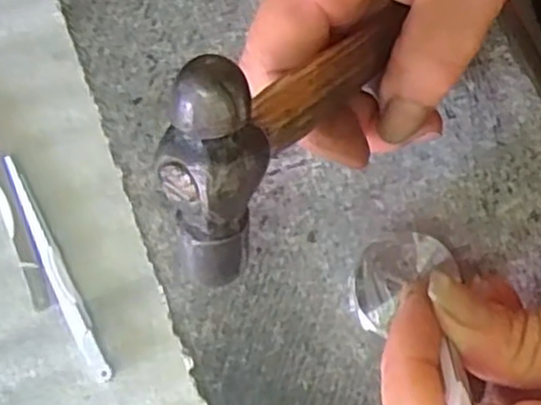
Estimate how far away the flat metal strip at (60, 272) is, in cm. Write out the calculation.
Opposite edges: (3, 159), (107, 382)
Real size: about 10.0 cm
Size in the image = sqrt((107 - 3)^2 + (382 - 159)^2) = 246 px
Focal length: about 720 px
Distance = focal length * real size / size in the image = 720 * 10.0 / 246 = 29.3 cm
